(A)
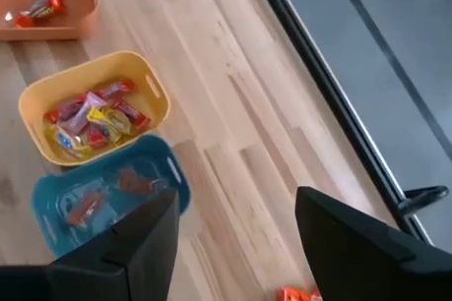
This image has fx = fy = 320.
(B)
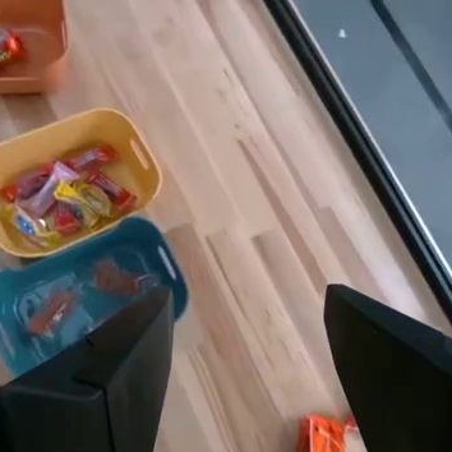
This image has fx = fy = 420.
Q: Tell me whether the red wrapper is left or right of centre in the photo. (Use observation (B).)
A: left
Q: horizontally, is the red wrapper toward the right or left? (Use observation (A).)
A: left
